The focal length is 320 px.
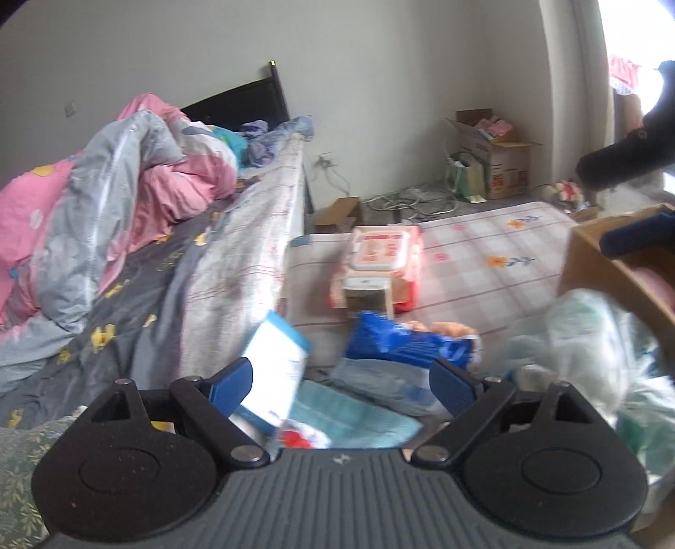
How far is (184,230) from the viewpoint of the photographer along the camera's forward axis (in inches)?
32.46

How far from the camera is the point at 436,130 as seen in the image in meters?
1.74

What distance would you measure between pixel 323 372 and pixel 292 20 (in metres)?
1.87

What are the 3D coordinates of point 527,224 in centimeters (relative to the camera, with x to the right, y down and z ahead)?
(37.4, -12.9, 54.0)

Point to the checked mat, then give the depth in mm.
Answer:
[485,262], 477 mm

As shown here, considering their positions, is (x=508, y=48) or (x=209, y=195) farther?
(x=508, y=48)

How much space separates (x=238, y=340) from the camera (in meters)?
0.36

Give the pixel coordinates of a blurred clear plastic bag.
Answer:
(582, 334)

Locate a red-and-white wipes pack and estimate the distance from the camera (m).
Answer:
[382,262], 0.433 m

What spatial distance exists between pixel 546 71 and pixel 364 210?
134.5 centimetres

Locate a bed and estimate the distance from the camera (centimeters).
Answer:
(236,237), 67.0 centimeters

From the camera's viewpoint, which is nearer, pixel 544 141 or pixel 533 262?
pixel 533 262

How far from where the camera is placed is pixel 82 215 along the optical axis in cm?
52.1

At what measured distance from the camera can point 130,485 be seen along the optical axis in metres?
0.04

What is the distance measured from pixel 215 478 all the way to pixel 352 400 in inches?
10.52

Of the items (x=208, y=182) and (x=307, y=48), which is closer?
(x=208, y=182)

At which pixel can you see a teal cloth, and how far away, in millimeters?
[355,418], 290 millimeters

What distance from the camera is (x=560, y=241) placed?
474 millimetres

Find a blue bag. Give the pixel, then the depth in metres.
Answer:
[401, 342], 0.311 metres

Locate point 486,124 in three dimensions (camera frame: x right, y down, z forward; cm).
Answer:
(86.2, -97.2, 153.6)

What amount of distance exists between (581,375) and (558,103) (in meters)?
1.65

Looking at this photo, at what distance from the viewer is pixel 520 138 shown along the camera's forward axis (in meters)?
1.45

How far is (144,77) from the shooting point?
1.34 meters
